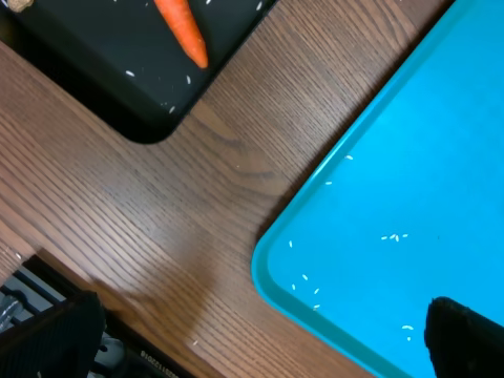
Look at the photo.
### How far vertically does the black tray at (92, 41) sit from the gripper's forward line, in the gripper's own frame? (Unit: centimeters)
6.0 cm up.

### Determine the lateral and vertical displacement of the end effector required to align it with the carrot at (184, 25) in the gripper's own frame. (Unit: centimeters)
5.7 cm left, 7.1 cm up.

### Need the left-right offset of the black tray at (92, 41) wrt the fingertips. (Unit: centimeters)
13.2 cm left.

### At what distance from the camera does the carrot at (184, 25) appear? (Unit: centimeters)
24.0 cm.

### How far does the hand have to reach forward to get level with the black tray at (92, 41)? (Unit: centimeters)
21.2 cm.

